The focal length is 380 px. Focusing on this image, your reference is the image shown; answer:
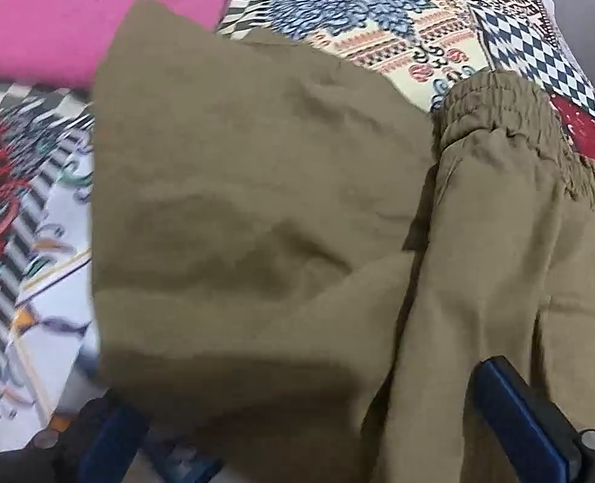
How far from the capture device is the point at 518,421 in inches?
2.81

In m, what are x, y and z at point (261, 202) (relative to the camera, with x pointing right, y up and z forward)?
(-0.011, 0.011, 0.109)

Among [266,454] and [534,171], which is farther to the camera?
[534,171]

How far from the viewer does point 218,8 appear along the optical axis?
0.223 metres

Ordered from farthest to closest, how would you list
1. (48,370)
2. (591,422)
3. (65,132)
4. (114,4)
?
(114,4) > (65,132) > (48,370) > (591,422)

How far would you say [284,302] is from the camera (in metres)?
0.105

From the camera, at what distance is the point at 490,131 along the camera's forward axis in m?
0.137

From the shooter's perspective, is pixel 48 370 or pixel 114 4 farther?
pixel 114 4

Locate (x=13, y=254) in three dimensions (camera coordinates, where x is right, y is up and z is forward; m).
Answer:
(-0.116, -0.004, 0.121)

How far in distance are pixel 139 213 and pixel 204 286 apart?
1.07 inches

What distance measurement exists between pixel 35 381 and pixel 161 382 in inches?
2.80

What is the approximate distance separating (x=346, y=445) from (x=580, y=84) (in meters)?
0.413

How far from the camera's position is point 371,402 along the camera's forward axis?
3.59 inches

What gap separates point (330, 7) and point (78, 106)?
0.561 feet

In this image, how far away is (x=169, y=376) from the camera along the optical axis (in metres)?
0.087

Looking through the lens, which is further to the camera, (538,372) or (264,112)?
(264,112)

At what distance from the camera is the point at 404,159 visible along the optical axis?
0.483 ft

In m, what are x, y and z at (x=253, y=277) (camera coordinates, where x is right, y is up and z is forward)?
(-0.012, -0.010, 0.105)

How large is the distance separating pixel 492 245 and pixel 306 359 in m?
0.069

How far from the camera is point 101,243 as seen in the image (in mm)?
96

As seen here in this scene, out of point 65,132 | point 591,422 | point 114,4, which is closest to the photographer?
point 591,422

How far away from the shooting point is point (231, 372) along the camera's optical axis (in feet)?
0.292

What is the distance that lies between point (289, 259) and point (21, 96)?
0.186 m
